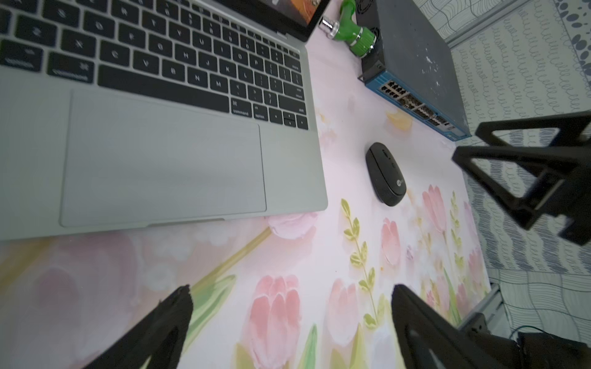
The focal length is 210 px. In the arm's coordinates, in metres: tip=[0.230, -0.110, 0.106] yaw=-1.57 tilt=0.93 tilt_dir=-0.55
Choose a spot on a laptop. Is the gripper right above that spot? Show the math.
Laptop: pixel (158, 122)
Where the gripper would land: (223, 272)
Offset right in the image ≈ -0.063 m
Offset up in the image ≈ 0.108 m
Image right, in the arm's axes = (cos(yaw), sin(yaw)) = (cos(-1.57), sin(-1.57)) = (0.001, -1.000)
Image up, in the arm's axes = (-sin(yaw), cos(yaw)) = (1.000, 0.001)
Move = offset right × image right + offset up × image up = -0.063 × (0.001, -1.000) + 0.108 × (1.000, 0.001) = (0.108, 0.063) m
Goal = tip + move = (0.230, -0.110) + (0.108, 0.063) = (0.338, -0.047) m
Distance to move = √(0.108² + 0.063²) = 0.125 m
Lined up (within 0.02 m)? 0.125 ≥ 0.02, so no
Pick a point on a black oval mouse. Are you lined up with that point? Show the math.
Black oval mouse: pixel (386, 177)
Where the gripper would land: (223, 272)
Offset right in the image ≈ 0.229 m
Offset up in the image ≈ 0.111 m
Image right, in the arm's axes = (cos(yaw), sin(yaw)) = (cos(-1.57), sin(-1.57)) = (0.001, -1.000)
Image up, in the arm's axes = (-sin(yaw), cos(yaw)) = (1.000, 0.001)
Move = offset right × image right + offset up × image up = 0.229 × (0.001, -1.000) + 0.111 × (1.000, 0.001) = (0.111, -0.229) m
Goal = tip + move = (0.230, -0.110) + (0.111, -0.229) = (0.341, -0.339) m
Distance to move = √(0.111² + (-0.229)²) = 0.254 m
Lined up (within 0.02 m)? 0.254 ≥ 0.02, so no
